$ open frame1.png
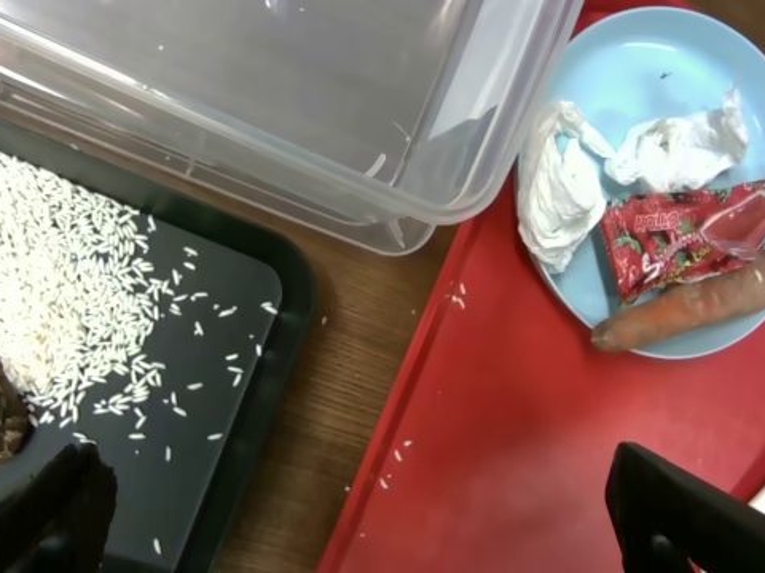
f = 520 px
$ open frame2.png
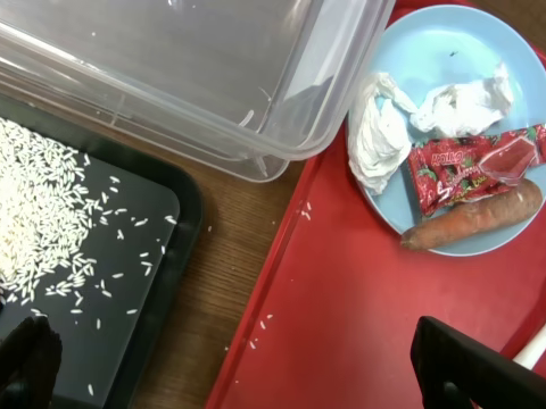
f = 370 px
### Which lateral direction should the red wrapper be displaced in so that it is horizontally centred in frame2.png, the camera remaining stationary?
Left

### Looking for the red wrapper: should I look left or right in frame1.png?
Right

